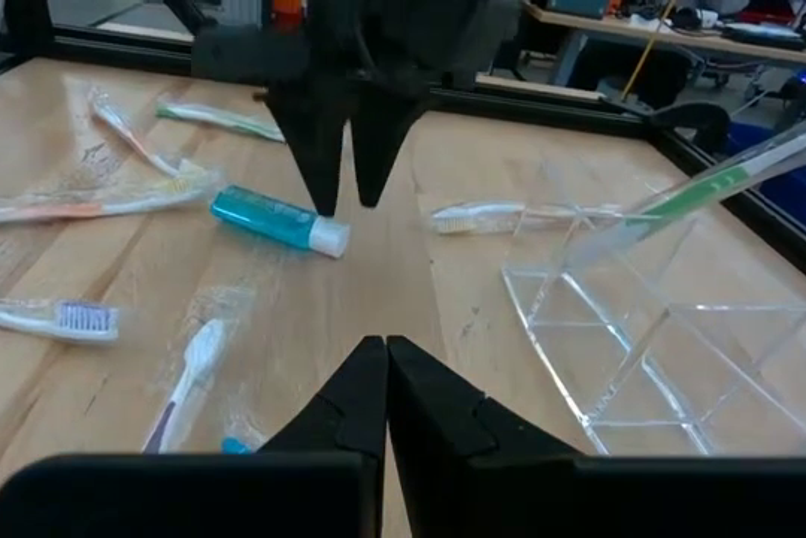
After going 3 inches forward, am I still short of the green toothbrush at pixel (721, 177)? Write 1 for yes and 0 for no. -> 1
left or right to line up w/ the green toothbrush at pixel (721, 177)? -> right
